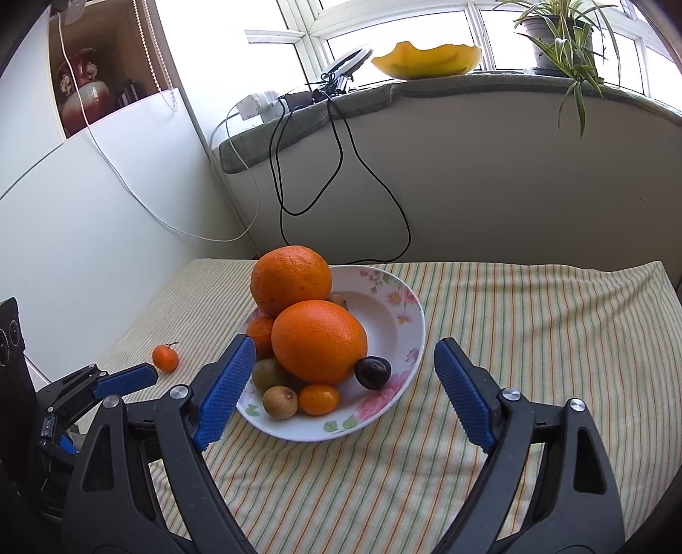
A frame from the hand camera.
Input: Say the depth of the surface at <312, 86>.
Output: 52 centimeters
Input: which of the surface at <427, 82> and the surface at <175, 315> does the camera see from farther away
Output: The surface at <175, 315>
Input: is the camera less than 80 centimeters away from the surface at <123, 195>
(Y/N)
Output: Y
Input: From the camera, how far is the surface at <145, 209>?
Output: 42 centimeters
